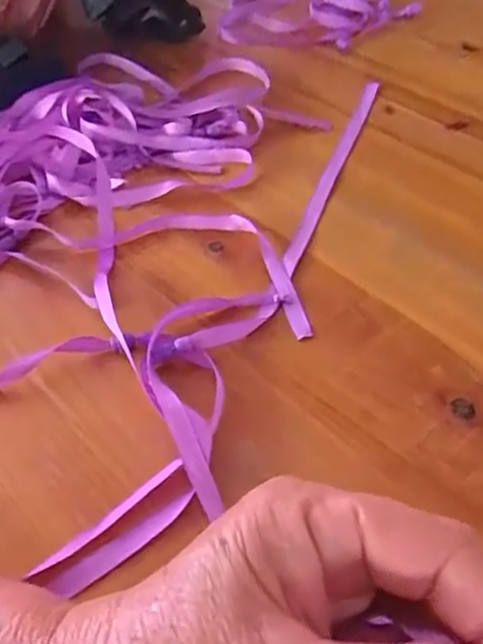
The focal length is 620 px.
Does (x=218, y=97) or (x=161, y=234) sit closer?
(x=161, y=234)

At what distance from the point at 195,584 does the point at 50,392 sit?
0.620 ft

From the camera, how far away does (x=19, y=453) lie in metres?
0.292

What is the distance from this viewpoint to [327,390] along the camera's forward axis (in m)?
0.305

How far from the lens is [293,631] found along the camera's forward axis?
5.50 inches

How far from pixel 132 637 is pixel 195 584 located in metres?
0.019

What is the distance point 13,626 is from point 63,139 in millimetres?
332

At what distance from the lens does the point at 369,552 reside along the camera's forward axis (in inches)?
6.04

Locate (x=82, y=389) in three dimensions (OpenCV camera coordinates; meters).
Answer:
(-0.080, 0.034, 0.309)

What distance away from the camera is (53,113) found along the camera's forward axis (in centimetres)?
42.7

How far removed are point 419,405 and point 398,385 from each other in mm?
14

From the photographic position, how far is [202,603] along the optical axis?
14.4 centimetres

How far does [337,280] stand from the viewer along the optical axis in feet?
1.154

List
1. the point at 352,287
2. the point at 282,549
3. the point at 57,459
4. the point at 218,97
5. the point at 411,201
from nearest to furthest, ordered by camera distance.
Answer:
1. the point at 282,549
2. the point at 57,459
3. the point at 352,287
4. the point at 411,201
5. the point at 218,97

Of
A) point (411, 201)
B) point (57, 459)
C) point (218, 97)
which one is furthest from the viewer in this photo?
point (218, 97)

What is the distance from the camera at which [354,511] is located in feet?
0.510

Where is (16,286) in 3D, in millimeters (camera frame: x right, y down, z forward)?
(-133, -21, 363)

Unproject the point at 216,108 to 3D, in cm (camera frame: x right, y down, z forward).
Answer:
(-1.8, -15.3, 45.1)

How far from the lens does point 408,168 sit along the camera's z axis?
1.363 ft

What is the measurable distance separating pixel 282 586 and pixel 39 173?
0.341 meters

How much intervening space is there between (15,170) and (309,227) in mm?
199

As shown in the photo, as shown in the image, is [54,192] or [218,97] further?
[218,97]

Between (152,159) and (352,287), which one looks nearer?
(352,287)
